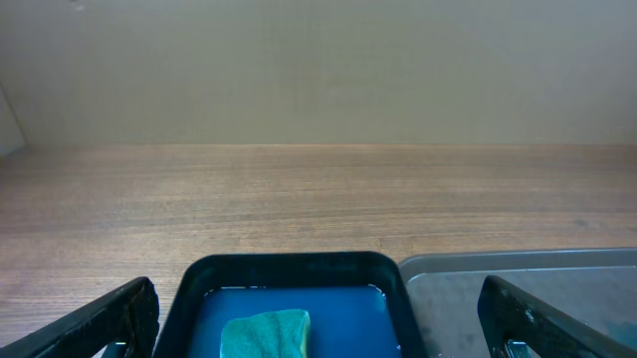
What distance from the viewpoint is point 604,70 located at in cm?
56.6

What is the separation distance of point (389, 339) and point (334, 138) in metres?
0.415

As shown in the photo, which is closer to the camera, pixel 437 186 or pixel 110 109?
pixel 437 186

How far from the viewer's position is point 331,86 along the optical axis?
0.569 m

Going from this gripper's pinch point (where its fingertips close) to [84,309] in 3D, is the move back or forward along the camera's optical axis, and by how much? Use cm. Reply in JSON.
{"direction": "back", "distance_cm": 2.4}

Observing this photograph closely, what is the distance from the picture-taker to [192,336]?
0.261m

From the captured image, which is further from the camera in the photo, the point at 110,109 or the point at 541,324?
the point at 110,109

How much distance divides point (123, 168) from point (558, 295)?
0.610 meters

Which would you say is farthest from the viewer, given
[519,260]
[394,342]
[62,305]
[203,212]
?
[203,212]

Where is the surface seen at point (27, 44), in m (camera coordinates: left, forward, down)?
(0.478, 0.524, -0.222)

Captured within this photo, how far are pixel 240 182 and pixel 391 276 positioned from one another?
0.949ft

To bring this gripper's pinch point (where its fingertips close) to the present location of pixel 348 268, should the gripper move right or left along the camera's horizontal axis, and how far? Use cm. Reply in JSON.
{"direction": "right", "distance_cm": 2.9}

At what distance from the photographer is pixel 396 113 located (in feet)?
1.960

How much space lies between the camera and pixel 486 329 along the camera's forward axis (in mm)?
91

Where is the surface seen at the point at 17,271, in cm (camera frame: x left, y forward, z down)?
(31.2, 33.0, 9.5)

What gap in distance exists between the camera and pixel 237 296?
0.298 m

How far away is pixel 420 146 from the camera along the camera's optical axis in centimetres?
61.6

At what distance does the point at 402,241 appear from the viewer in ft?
1.243

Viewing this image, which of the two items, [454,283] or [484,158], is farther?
[484,158]

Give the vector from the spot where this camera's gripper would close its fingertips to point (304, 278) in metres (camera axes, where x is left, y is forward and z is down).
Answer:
(0.014, 0.211, 0.060)

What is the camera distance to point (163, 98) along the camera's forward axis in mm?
574

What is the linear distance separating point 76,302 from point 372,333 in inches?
10.72

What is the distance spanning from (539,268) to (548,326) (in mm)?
334

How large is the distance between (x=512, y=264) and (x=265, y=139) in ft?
1.467

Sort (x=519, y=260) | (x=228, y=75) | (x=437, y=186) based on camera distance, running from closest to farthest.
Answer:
(x=519, y=260)
(x=437, y=186)
(x=228, y=75)

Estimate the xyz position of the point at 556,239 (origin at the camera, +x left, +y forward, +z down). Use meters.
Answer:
(-0.285, 0.384, 0.071)

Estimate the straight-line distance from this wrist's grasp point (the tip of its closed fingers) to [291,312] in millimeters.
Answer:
174
